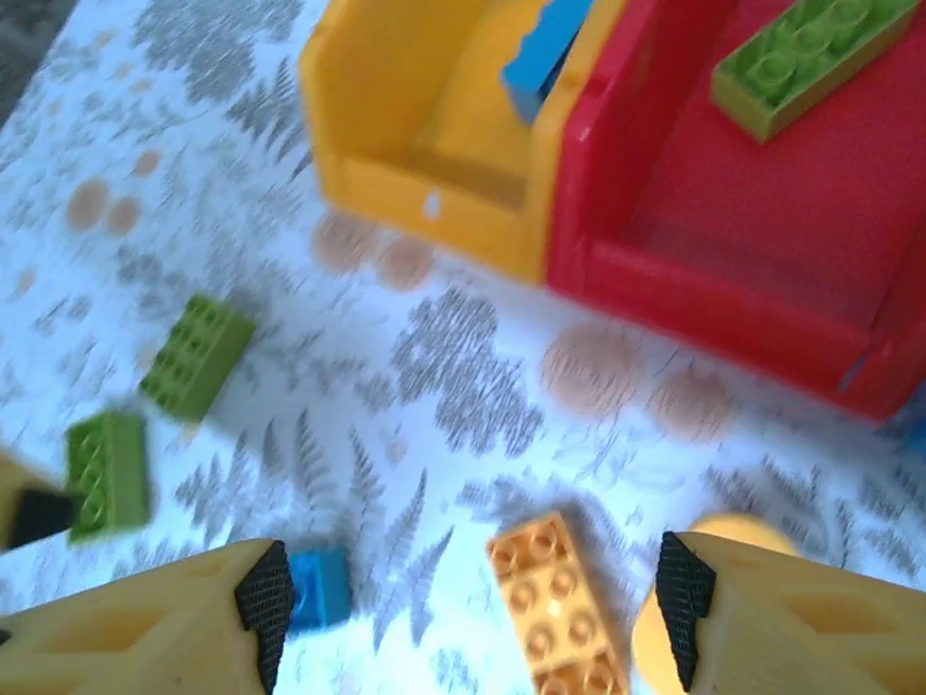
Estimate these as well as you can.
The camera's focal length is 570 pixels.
With pixel rows counted downward from the top edge, which has the smaller row number, the green brick @ 821,42 or the big blue brick @ 320,571?
Answer:
The green brick
After applying np.flipud to the image, which would appear higher, the big blue brick @ 320,571 or the green brick @ 821,42?
Answer:
The big blue brick
If a detector's box for the green brick @ 821,42 landed squarely on the big blue brick @ 320,571, is the box displaced to the left or right of where it belongs?
Answer:
Left
If a crop mistakenly cut the big blue brick @ 320,571 out of the photo, which half was removed, right or left?
Answer:
Left
If the image were wrongly displayed as its mirror image, which way would one look from the green brick @ 821,42 to find the slanted blue brick @ 528,78, left or right?
Answer:
Right
